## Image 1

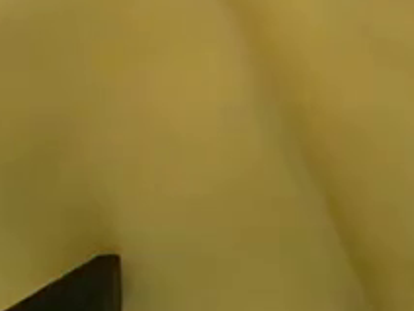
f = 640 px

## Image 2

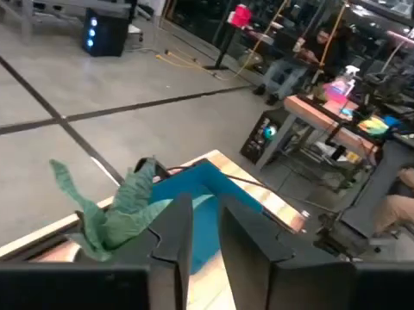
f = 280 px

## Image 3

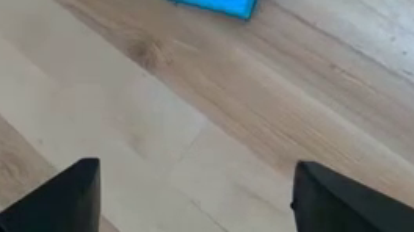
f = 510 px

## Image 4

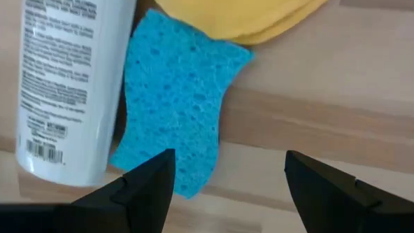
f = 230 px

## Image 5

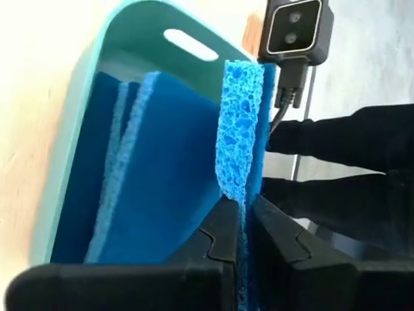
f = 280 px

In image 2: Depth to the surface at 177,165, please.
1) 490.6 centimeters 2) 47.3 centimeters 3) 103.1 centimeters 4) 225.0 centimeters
4
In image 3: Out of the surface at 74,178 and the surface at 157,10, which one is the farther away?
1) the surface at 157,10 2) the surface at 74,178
1
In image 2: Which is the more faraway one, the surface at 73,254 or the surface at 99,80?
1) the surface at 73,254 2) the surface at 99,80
2
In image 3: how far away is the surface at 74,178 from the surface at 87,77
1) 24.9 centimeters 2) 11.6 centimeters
1
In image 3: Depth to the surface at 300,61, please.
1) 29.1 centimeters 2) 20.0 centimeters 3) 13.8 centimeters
1
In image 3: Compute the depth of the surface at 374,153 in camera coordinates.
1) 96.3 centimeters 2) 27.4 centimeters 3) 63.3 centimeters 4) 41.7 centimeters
2
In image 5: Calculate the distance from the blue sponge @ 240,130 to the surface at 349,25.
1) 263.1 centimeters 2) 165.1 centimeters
1
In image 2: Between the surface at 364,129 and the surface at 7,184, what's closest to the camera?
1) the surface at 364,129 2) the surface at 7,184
2
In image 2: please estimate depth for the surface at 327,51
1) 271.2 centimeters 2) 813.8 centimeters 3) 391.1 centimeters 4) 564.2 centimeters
3
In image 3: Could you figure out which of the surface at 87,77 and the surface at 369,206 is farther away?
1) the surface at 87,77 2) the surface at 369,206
1
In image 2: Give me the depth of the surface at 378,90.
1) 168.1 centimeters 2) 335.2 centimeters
1
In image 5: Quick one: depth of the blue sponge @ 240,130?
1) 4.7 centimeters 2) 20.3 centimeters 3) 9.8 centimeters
3
